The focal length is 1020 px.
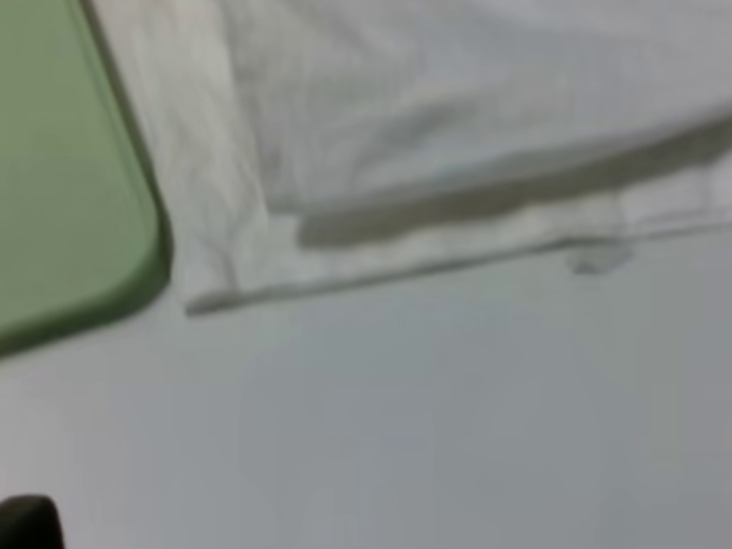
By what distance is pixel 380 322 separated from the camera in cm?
39.8

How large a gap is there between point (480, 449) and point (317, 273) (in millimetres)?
95

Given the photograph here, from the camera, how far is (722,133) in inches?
17.51

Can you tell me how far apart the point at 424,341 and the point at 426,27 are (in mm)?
135

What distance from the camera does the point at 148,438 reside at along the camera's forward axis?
375 mm

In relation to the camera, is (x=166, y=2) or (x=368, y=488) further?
(x=166, y=2)

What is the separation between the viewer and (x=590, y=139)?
43.3cm

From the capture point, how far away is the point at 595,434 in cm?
37.7

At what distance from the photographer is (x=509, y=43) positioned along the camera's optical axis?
41.0 cm

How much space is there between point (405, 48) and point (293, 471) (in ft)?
0.589

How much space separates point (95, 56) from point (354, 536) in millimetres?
236

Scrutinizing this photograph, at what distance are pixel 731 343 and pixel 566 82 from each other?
0.412ft

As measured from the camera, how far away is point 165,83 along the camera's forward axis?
0.455 m

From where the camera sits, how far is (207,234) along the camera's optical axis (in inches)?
16.41

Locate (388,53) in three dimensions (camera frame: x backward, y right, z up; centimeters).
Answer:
(-42.9, 1.0, 9.1)

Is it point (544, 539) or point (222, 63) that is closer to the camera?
point (544, 539)

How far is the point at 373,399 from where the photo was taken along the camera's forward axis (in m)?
0.383

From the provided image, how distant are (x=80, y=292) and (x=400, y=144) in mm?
138

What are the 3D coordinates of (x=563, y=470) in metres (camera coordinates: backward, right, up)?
(-0.371, 0.072, -0.072)

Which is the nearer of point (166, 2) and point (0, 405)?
point (0, 405)

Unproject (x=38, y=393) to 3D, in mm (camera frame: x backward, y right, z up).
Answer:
(-382, -118, -43)
